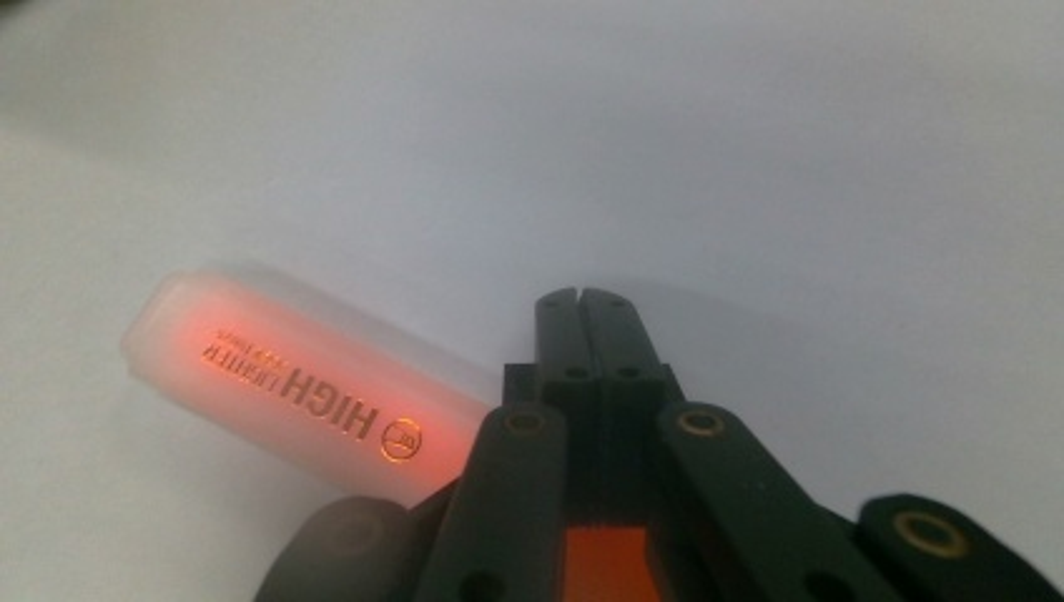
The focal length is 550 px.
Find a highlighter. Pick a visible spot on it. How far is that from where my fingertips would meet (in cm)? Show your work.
Where the fingertips would meet: pixel (574, 332), depth ≈ 11.2 cm
Highlighter: pixel (289, 382), depth ≈ 11.6 cm
Forward = object depth - fingertip depth = 11.6 - 11.2 = 0.4 cm
Right of the fingertips ≈ -6.0 cm
Down from the fingertips ≈ 1.1 cm
Distance = sqrt(forward^2 + right^2 + down^2) = sqrt(0.4^2 + (-6.0)^2 + 1.1^2) = 6.1 cm
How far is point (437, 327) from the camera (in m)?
0.12
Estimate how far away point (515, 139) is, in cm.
13.2
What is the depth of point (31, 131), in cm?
14.1
